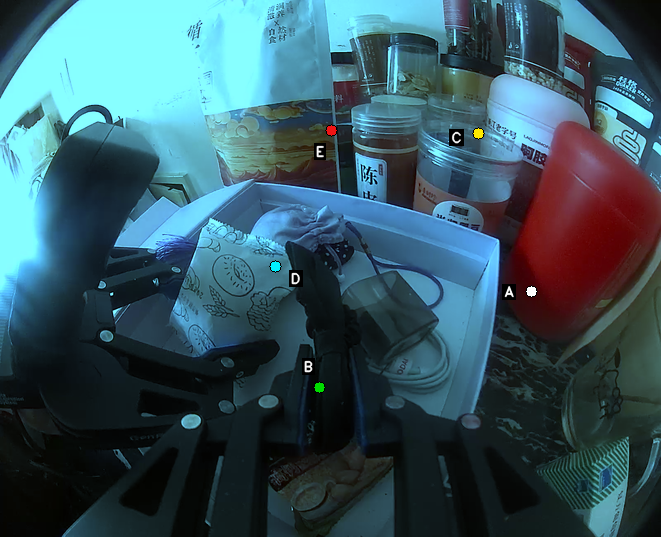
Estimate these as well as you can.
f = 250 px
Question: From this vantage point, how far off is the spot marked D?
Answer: 14.5 cm

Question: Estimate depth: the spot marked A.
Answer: 14.4 cm

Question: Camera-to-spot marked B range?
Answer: 9.5 cm

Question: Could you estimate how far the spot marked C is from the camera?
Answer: 15.5 cm

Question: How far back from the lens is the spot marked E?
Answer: 18.5 cm

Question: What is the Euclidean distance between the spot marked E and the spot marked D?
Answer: 13.0 cm

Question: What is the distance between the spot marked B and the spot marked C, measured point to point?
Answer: 21.8 cm

